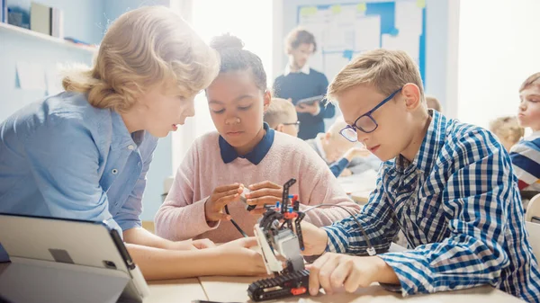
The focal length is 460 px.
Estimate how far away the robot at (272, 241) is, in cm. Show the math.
Opposite edges: (289, 179), (299, 295)
Real span ≈ 23.7 cm
Span in the image = √((299 - 289)² + (295 - 179)²) = 116 px
Distance = focal length · real span / span in the image = 460 · 23.7 / 116 = 94.0 cm
